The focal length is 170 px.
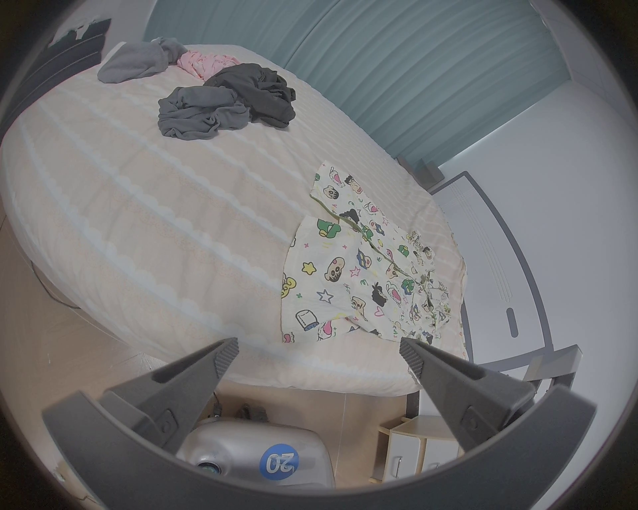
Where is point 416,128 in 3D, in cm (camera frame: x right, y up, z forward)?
(90.7, 117.1, 122.8)

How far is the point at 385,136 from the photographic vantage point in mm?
1361

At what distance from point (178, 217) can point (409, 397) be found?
1414 millimetres

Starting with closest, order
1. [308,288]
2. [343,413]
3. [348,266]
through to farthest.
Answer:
[308,288] < [348,266] < [343,413]

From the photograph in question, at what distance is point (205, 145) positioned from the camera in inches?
9.36

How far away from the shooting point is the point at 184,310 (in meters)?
0.149

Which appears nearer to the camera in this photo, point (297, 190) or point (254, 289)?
point (254, 289)

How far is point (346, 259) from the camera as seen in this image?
0.306 metres

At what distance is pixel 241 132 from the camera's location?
30.3cm

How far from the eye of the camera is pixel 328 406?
0.586m

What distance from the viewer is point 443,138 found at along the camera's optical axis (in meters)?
1.234

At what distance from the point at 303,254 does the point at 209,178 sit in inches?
7.48

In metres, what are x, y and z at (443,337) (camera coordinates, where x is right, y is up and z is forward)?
(0.452, -0.297, 0.502)

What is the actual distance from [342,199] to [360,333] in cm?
29.0

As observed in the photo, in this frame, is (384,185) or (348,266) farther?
(384,185)

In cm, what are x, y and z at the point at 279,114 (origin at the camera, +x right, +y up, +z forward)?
(-9.7, 35.1, 34.9)

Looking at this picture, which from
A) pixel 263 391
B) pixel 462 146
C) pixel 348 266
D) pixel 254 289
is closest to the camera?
pixel 254 289

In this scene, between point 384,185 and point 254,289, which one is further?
point 384,185

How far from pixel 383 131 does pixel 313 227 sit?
164.4 cm

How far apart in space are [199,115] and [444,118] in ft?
6.164

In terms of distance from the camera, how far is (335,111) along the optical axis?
0.865 metres

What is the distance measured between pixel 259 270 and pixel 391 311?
28.3 centimetres

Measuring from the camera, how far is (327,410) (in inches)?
22.60
